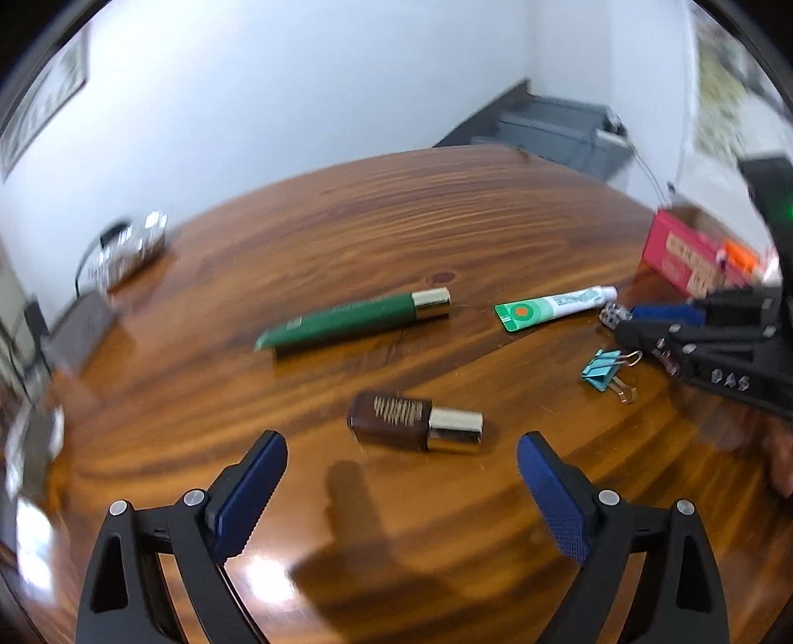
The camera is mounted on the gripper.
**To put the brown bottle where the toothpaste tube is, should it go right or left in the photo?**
right

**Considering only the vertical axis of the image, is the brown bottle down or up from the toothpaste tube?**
down

